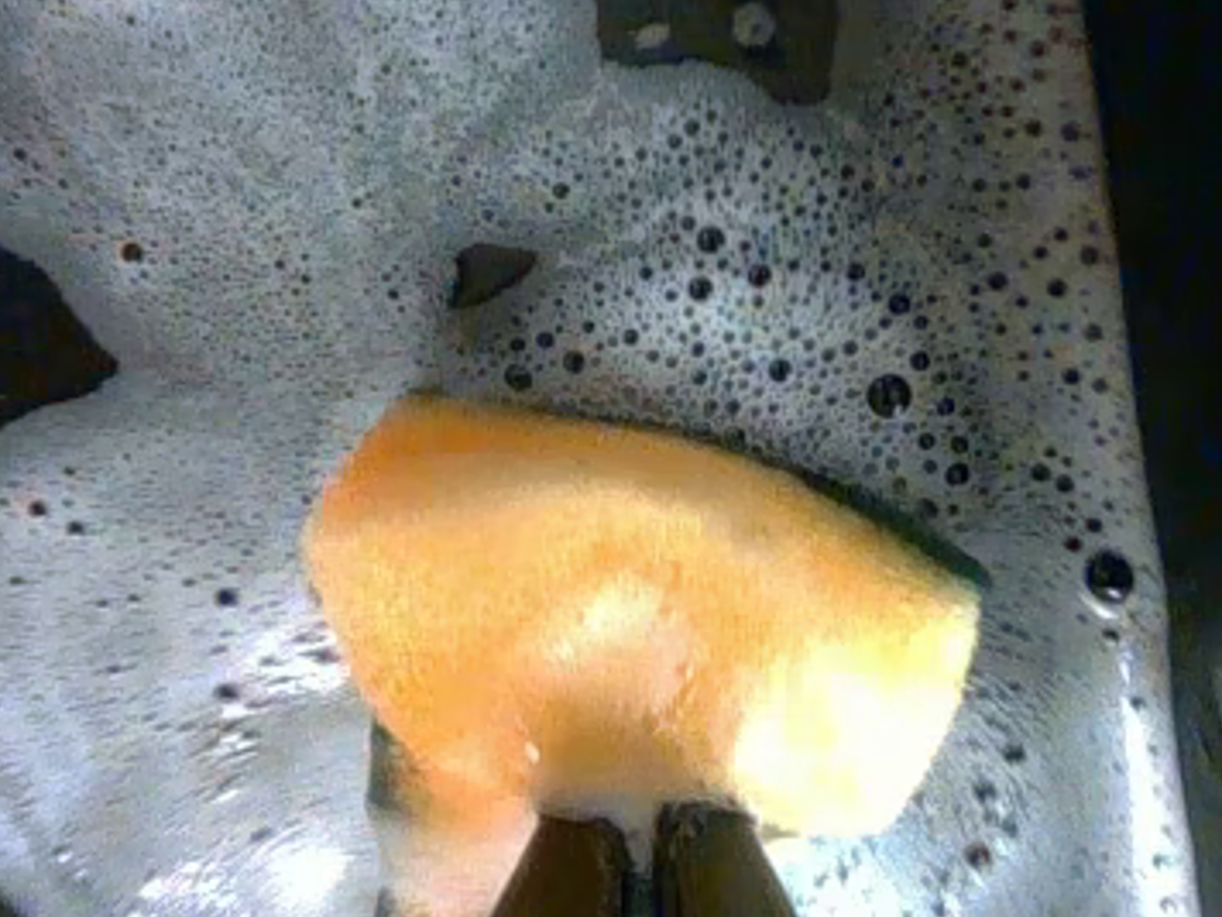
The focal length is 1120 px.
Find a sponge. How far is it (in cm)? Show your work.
Position in the image: (640, 633)
Edge pixels: (311, 573), (964, 682)
Size in pixels = sqrt((964 - 311)^2 + (682 - 573)^2) = 662 px
Actual size ≈ 5.6 cm
Depth = focal length * actual size / size in pixels = 1120 * 5.6 / 662 = 9.5 cm
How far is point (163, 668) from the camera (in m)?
0.106
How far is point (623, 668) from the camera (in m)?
0.090
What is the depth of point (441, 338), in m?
0.099
